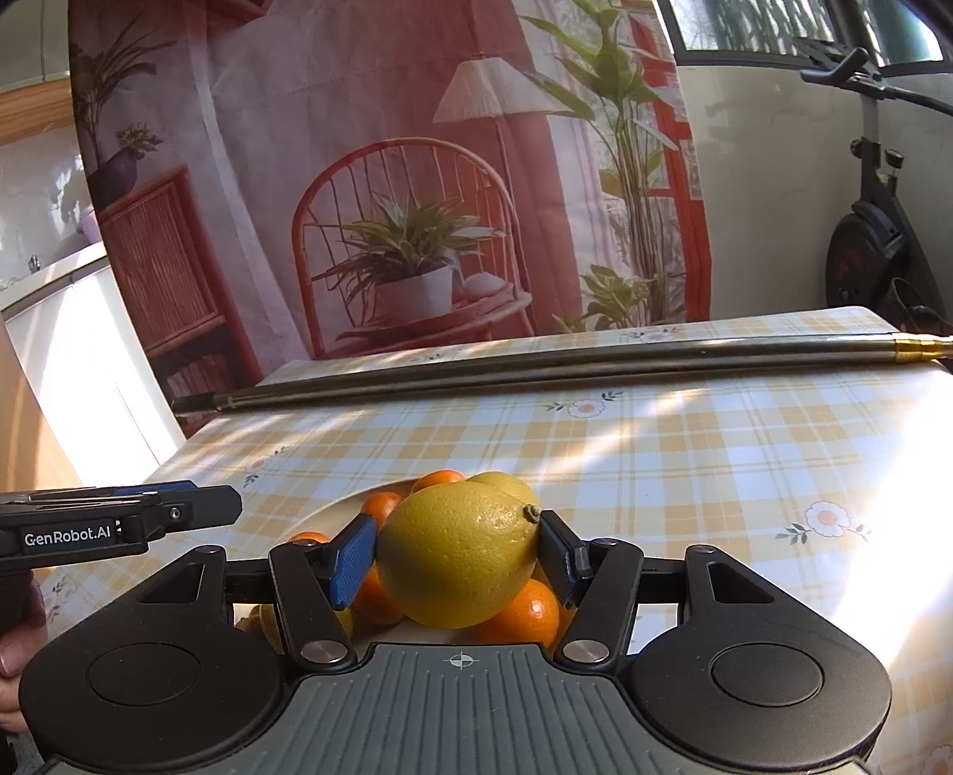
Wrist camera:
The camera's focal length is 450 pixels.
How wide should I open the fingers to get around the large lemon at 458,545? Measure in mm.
about 46 mm

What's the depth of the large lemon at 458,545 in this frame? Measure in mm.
about 123 mm

